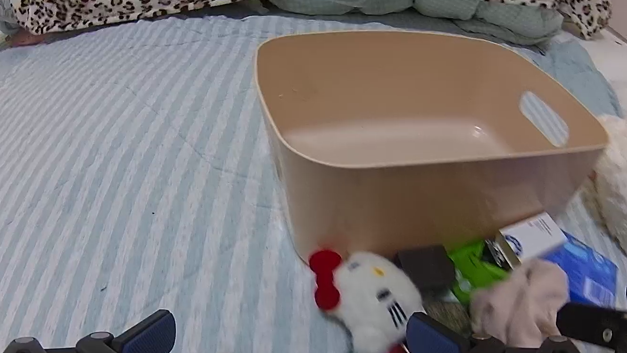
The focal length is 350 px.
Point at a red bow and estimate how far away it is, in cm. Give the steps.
Location: (325, 294)
Opposite edges: (325, 249), (325, 310)
Span in pixels = 310 - 249 = 61 px
Real span ~ 3.9 cm
Distance = focal length * real span / span in pixels = 350 * 3.9 / 61 = 22.4 cm
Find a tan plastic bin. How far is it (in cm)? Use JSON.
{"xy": [433, 200], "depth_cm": 20.0}
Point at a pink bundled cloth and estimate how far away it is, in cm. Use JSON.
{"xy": [523, 308], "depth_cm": 17.0}
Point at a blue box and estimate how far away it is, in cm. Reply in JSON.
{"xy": [589, 273], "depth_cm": 21.8}
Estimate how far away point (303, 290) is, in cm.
25.2
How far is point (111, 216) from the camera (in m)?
0.287
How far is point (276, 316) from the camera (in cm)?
23.8
